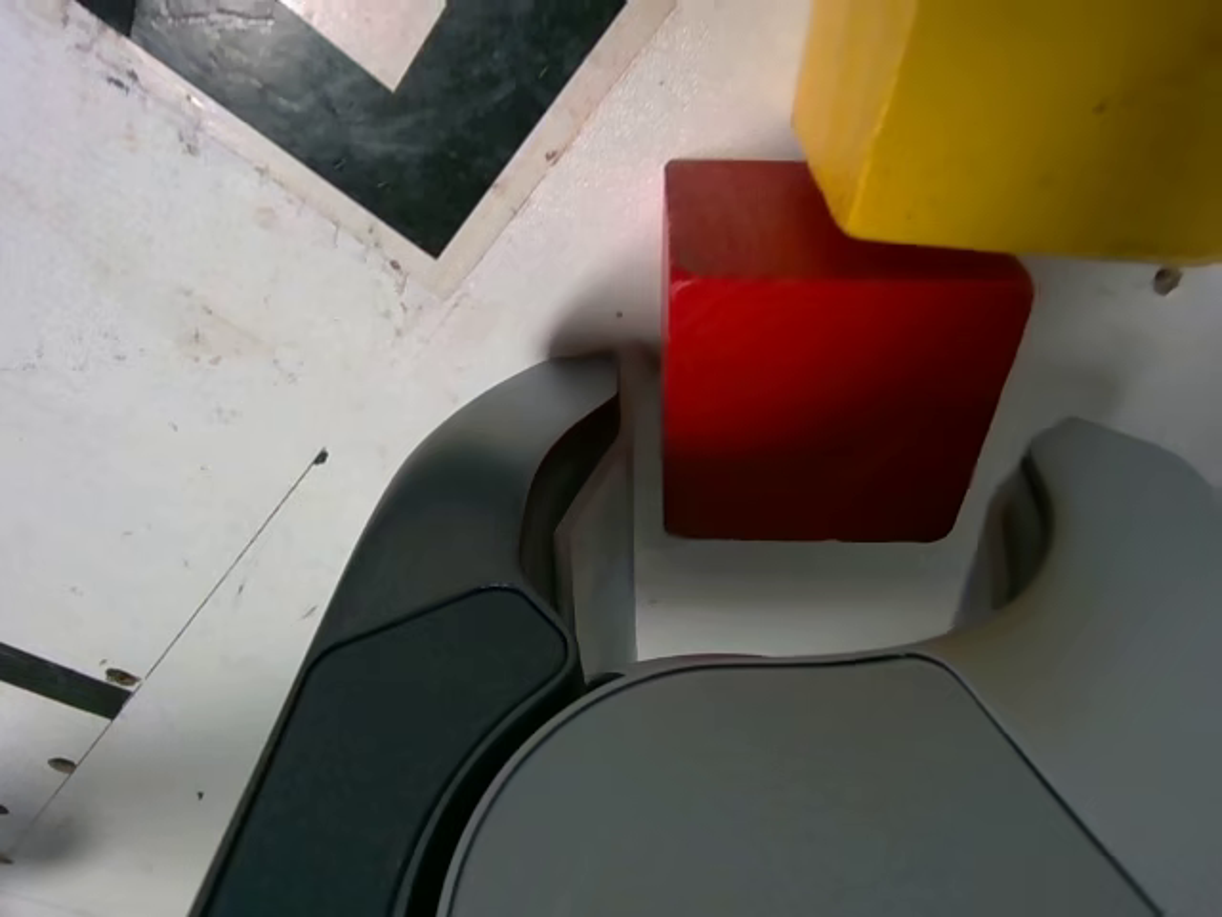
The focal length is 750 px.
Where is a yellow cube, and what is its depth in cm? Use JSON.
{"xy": [1012, 115], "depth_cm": 7.0}
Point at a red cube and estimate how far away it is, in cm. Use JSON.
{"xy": [820, 354], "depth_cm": 9.0}
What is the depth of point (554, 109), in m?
0.106
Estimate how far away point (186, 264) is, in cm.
12.5
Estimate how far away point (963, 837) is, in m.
0.050
